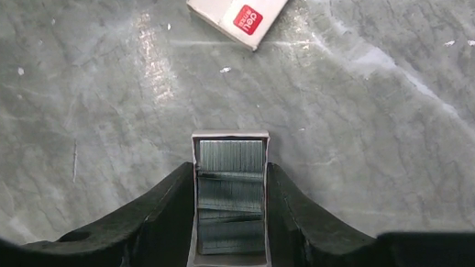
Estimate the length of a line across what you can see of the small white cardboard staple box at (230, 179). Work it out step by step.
True span ~ 5.8 cm
Edge pixels: (230, 130), (230, 266)
Span in pixels = 266 - 130 = 136 px
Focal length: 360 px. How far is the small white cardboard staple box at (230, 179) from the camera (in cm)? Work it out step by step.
Distance = focal length * true span / span in pixels = 360 * 5.8 / 136 = 15.4 cm
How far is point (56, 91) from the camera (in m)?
0.16
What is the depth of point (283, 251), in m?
0.08
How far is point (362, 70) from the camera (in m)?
0.15
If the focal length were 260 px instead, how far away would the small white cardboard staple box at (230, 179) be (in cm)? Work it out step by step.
Distance = focal length * true span / span in pixels = 260 * 5.8 / 136 = 11.1 cm
